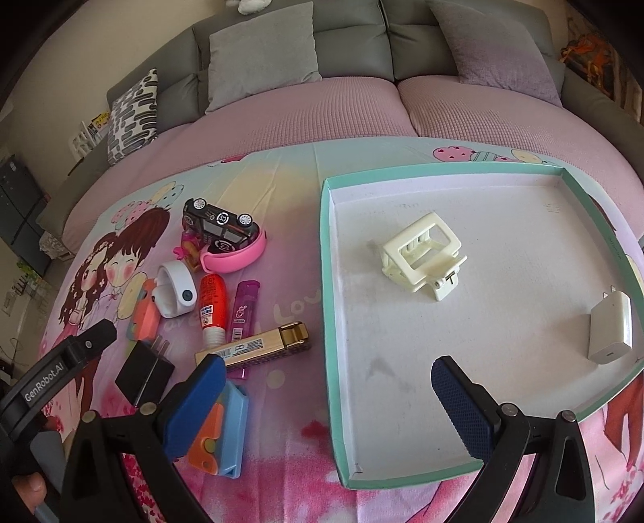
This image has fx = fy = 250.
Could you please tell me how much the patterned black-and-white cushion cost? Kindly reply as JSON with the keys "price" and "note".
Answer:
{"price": null, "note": "The price can't be told from the photo."}
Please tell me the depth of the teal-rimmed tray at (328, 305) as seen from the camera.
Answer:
The depth is 0.148 m.
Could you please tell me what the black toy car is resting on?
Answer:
A pink object
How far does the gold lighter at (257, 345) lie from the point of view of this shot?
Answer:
About 0.150 m from the camera.
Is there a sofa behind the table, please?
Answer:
Yes, there is a sofa behind the table.
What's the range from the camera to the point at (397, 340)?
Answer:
Its depth is about 0.153 m.
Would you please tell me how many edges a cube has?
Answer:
Twelve edges
